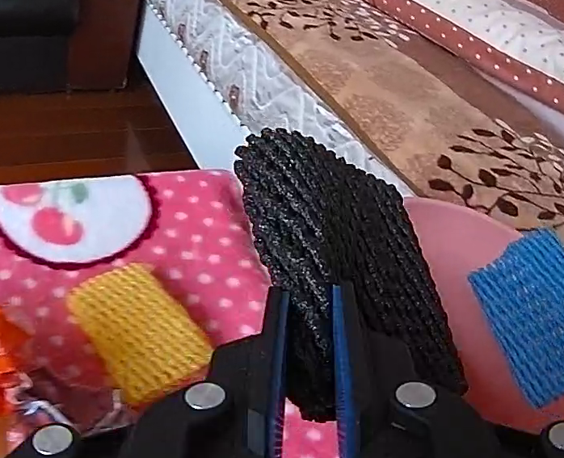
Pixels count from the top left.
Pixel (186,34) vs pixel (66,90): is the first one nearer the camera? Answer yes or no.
Yes

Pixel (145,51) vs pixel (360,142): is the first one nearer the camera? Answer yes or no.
No

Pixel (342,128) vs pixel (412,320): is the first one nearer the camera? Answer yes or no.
No

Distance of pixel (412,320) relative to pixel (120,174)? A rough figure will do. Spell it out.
One hundred ten centimetres

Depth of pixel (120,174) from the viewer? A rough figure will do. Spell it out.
One hundred fourteen centimetres

